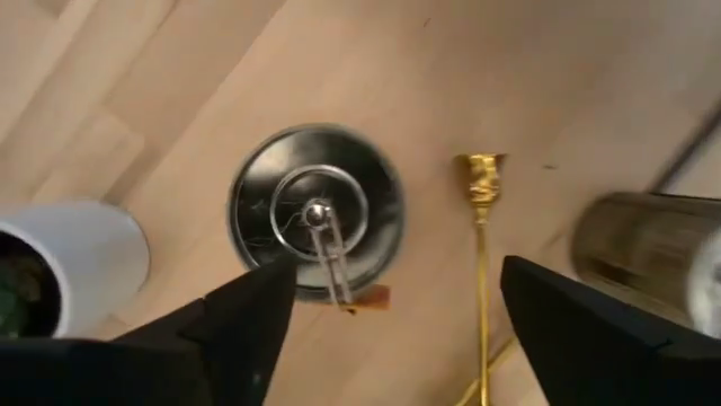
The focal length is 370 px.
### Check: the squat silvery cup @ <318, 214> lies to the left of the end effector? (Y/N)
Y

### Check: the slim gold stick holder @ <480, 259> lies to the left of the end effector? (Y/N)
N

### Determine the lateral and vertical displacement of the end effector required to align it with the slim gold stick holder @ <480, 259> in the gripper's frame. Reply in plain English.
You'd move 6.9 centimetres to the right and 6.3 centimetres down.

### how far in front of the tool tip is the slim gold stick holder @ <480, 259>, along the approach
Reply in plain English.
About 12.5 centimetres along the axis.

